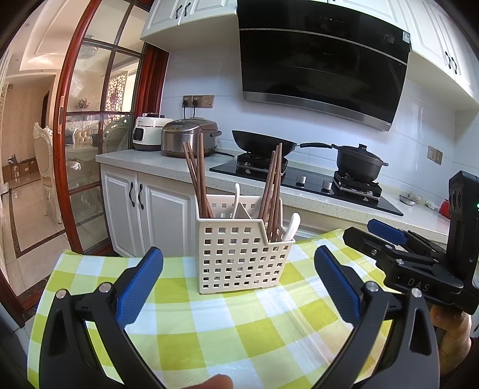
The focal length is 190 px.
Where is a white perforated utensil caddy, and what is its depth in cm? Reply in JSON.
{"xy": [241, 257], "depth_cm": 25.6}
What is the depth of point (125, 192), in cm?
83.8
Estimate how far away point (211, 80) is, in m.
1.095
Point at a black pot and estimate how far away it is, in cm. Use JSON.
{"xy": [358, 162], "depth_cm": 64.3}
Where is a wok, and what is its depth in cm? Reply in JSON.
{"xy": [263, 145], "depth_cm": 74.1}
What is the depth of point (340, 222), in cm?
53.9
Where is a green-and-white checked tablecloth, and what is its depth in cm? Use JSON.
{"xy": [239, 326], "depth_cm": 22.1}
